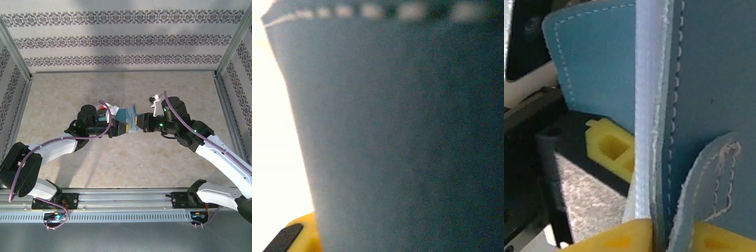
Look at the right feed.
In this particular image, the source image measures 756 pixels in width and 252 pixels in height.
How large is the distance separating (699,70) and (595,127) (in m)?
0.071

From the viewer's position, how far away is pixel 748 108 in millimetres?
117

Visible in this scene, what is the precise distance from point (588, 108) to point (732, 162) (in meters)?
0.069

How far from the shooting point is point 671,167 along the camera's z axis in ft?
0.323

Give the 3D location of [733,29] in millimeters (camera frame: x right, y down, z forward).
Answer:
(26, -24, 105)

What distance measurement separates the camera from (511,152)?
0.540 ft

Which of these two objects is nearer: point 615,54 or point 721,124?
point 721,124

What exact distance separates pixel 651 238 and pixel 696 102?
0.033 metres

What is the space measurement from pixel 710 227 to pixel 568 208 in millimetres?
85

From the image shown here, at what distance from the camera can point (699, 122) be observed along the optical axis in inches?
4.04

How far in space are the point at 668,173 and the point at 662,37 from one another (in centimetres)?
3.0

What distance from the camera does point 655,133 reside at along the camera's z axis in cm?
9.6

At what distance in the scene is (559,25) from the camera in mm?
147

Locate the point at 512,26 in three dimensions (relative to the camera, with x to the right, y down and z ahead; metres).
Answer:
(-0.038, -0.032, 0.142)

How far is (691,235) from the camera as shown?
0.082 metres

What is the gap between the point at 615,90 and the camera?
0.156m

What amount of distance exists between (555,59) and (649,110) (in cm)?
7.2

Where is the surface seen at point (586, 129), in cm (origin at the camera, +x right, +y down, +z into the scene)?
(-1.6, 0.1, 16.1)

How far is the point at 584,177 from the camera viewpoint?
0.486ft

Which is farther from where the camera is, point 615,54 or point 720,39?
point 615,54
